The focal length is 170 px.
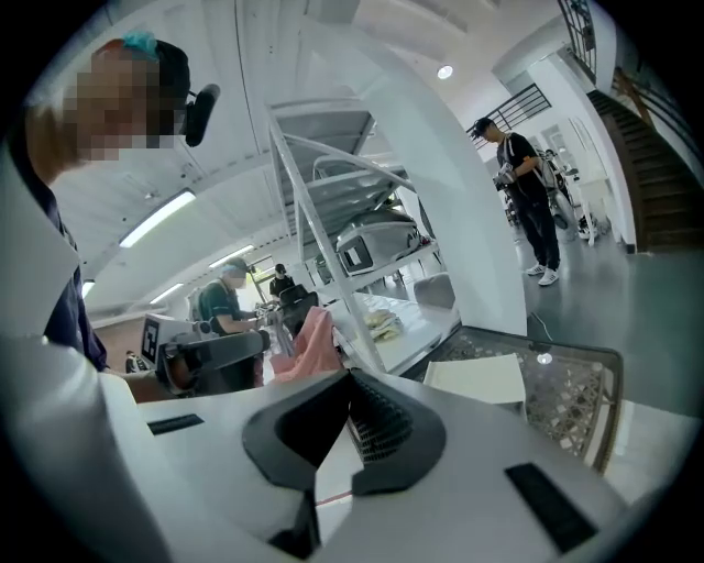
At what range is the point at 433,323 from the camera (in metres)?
0.873

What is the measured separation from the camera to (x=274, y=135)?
1.515 feet

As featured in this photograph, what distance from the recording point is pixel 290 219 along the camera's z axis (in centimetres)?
154.6

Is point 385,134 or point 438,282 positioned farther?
point 438,282

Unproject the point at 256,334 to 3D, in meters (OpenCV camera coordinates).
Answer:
(-0.102, 0.056, 0.159)

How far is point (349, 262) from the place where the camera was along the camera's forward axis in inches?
30.04

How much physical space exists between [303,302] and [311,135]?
1.419 metres

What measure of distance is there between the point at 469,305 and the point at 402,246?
14.91 inches

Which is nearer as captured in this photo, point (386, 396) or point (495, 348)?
point (386, 396)

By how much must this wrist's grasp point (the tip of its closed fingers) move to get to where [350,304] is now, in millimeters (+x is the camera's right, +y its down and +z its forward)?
(0, 20, 444)

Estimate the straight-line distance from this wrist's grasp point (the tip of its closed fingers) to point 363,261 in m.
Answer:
0.593

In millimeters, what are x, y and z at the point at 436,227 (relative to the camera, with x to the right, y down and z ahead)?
(332, -219, 603)

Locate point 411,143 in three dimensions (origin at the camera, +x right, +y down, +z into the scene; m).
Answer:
(0.220, -0.515, 0.493)

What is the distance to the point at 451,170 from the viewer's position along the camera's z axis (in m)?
0.438

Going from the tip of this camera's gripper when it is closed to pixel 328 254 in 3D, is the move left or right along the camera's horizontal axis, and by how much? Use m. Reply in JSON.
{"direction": "left", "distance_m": 0.070}

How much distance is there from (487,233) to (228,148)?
2.179 m

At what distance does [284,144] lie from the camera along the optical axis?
464mm

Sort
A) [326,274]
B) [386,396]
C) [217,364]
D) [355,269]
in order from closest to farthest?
[386,396] < [217,364] < [355,269] < [326,274]

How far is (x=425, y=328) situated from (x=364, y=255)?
56.2 centimetres

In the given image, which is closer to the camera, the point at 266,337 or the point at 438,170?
the point at 266,337

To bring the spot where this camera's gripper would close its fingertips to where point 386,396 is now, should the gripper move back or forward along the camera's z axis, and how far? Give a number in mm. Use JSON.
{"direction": "back", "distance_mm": 38}

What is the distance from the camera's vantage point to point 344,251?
29.19 inches

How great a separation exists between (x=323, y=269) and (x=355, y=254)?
1.906 ft

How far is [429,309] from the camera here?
1044mm

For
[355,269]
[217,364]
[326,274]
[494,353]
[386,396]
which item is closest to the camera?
[386,396]

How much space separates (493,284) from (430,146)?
0.526 meters

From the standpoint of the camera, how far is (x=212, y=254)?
2.837 m
